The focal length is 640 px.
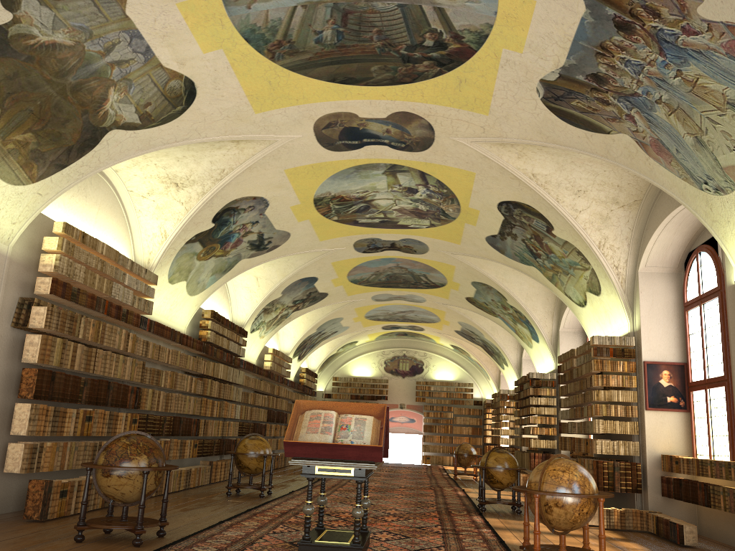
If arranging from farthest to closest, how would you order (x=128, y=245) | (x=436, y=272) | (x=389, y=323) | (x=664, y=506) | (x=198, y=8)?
(x=389, y=323), (x=436, y=272), (x=128, y=245), (x=664, y=506), (x=198, y=8)

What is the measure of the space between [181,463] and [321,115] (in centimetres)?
1106

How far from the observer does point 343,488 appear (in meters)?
18.1

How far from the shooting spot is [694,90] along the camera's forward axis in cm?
798

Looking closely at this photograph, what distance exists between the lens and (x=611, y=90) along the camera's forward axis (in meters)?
9.06

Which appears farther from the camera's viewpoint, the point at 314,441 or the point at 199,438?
the point at 199,438

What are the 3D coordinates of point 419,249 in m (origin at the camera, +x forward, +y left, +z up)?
(20.50, -1.68, 1.25)

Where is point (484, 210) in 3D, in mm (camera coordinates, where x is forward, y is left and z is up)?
(15653, -2886, 1911)

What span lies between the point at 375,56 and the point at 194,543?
7.74 metres

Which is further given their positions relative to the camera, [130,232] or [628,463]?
[130,232]

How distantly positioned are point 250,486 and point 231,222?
634cm

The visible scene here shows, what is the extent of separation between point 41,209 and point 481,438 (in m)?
30.8

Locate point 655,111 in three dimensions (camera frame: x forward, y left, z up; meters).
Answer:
(8.82, -4.00, 2.45)

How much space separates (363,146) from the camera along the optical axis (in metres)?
13.4

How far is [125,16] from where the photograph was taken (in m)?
8.53

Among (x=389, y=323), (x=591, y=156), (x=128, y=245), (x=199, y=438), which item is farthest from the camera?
(x=389, y=323)

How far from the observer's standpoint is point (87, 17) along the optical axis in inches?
326

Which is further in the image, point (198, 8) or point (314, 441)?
point (198, 8)

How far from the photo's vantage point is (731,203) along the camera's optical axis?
873cm

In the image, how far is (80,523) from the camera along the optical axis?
8268mm

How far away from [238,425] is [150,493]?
12.8 m

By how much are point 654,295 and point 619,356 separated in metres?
1.53

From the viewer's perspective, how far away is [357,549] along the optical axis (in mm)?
7878
